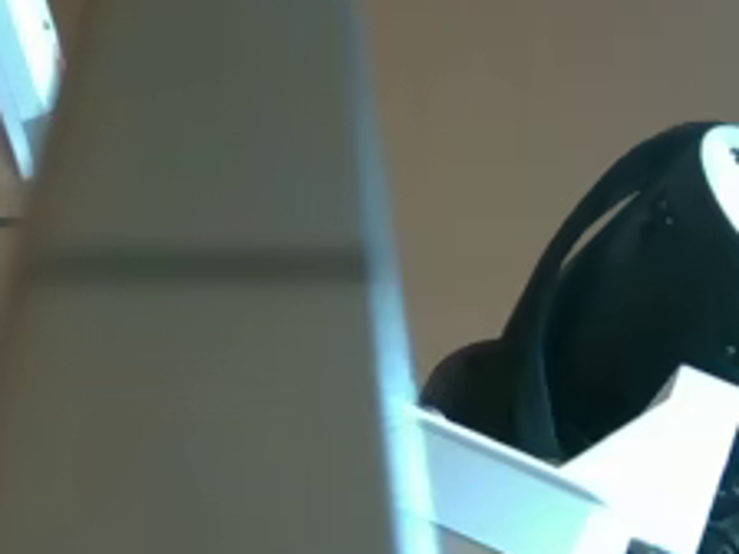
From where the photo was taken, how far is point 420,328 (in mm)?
975

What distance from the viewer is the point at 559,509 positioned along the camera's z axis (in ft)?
0.438

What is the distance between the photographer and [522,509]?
0.134 m

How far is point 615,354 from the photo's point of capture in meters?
0.214

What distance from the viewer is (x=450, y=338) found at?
0.974m

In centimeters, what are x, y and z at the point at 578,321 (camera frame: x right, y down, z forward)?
(4.2, 1.0, 22.3)

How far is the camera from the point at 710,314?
0.199m

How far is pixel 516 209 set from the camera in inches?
36.66

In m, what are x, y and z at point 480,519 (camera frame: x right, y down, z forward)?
(0.014, 0.030, 0.133)

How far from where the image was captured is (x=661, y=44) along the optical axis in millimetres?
879

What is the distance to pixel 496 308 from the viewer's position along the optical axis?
38.17 inches

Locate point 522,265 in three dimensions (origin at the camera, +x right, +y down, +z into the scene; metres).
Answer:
(0.129, -0.008, 0.953)
